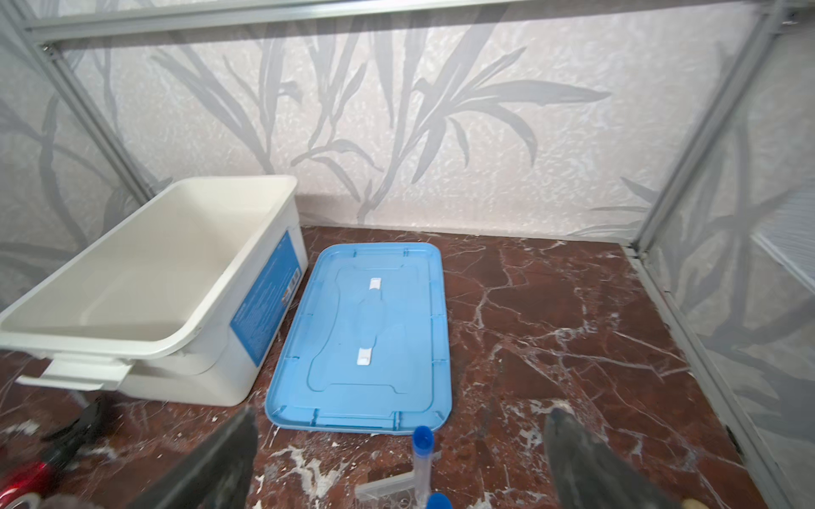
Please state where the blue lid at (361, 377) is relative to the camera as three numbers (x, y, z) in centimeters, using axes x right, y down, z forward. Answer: [-5.1, 16.0, 40.6]
